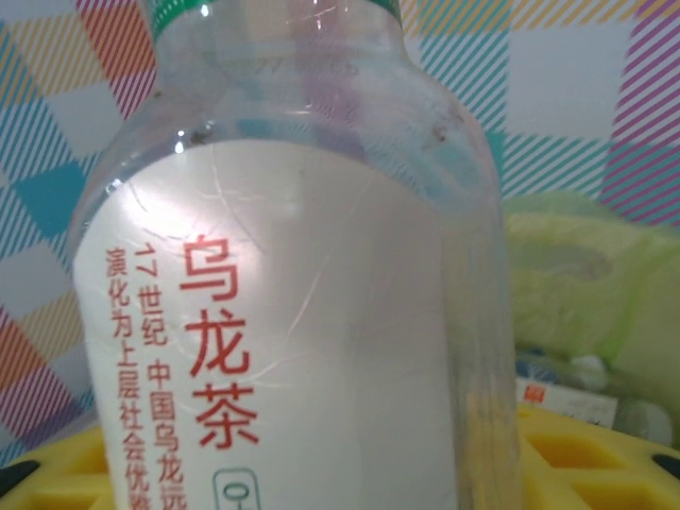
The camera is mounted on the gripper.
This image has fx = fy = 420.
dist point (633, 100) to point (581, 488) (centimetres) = 35.9
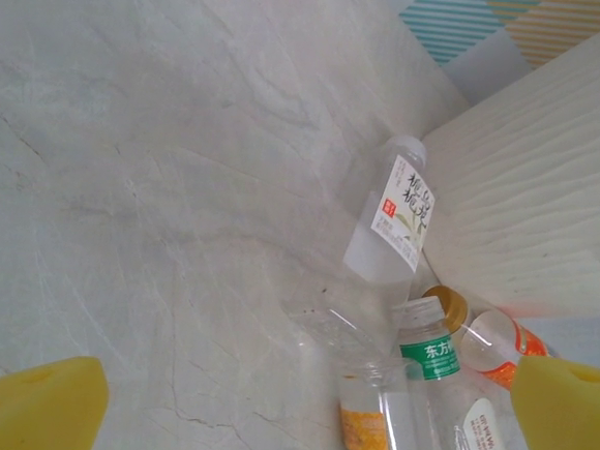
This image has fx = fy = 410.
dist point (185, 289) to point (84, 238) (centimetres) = 6.2
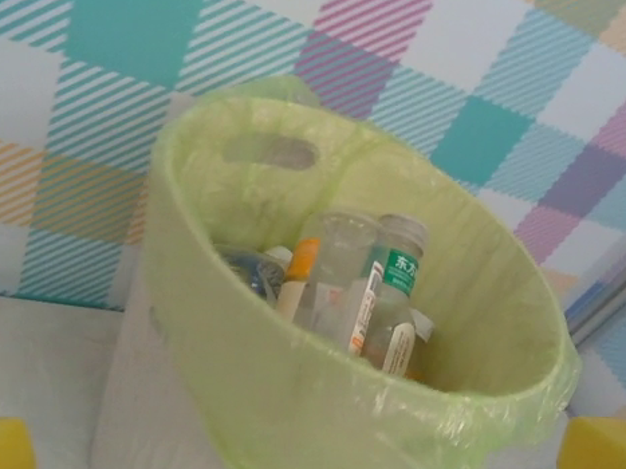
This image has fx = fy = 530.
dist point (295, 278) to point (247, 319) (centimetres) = 10.0
